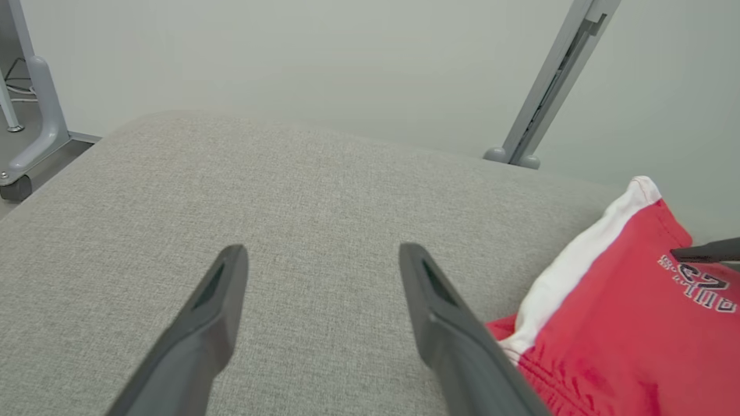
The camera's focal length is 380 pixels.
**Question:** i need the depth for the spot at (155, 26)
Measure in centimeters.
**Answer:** 65.6 cm.

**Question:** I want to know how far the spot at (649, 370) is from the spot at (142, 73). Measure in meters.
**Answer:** 0.850 m.

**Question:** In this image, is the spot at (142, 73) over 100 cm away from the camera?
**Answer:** No.

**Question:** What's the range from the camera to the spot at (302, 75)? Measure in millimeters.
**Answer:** 705 mm.

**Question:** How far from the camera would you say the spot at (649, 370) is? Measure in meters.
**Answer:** 0.233 m.

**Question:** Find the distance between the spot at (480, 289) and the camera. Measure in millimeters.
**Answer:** 270 mm.

